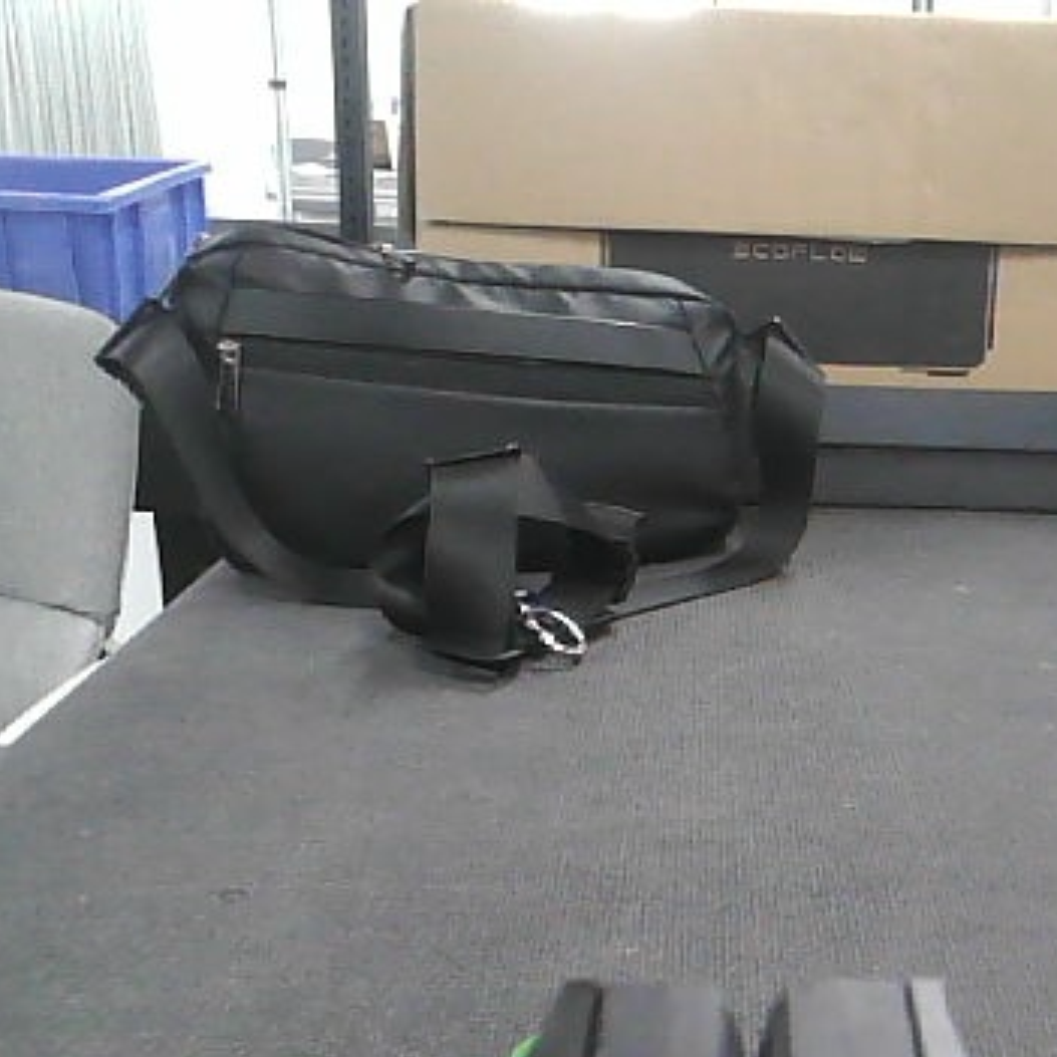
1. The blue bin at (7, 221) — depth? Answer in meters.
1.304 m
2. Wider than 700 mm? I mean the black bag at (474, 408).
no
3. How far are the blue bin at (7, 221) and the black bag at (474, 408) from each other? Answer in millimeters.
796 mm
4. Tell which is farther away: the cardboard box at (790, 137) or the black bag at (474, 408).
the cardboard box
